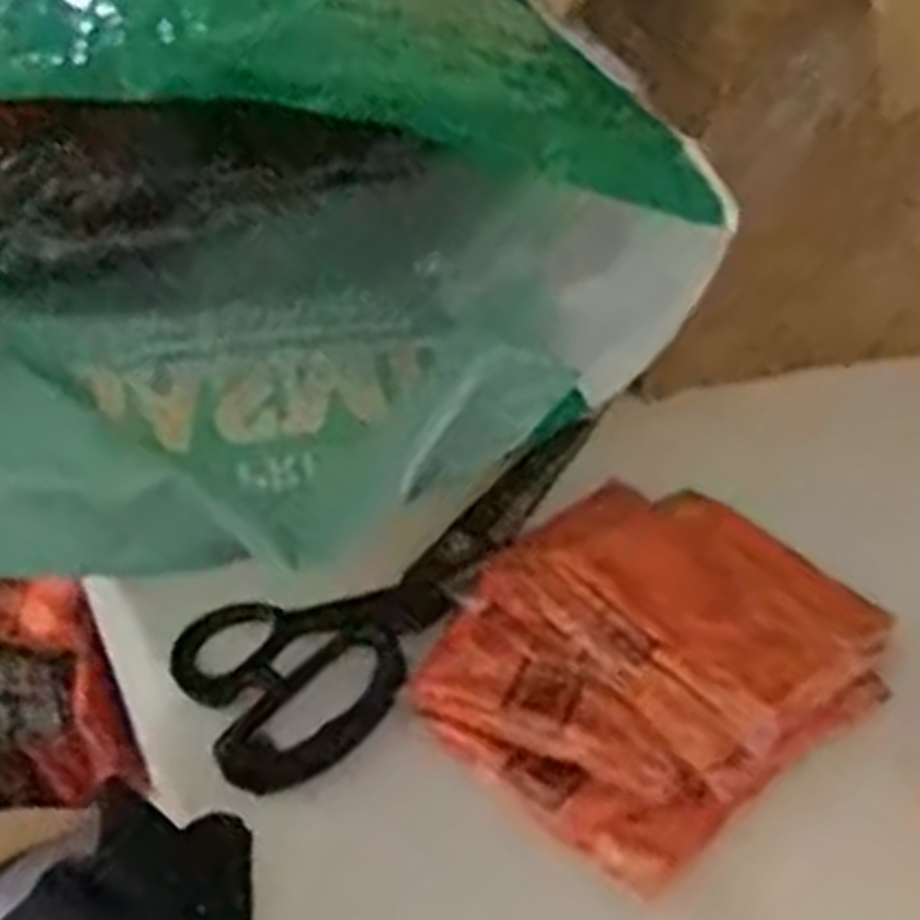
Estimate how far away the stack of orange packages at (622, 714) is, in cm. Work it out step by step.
Endpoints: (509, 546), (787, 773)
True size ≈ 15.3 cm
Apparent size = √((787 − 509)² + (773 − 546)²) = 359 px
Focal length ≈ 1480 px
Distance from the camera = focal length × true size ÷ apparent size = 1480 × 15.3 ÷ 359 = 63.1 cm
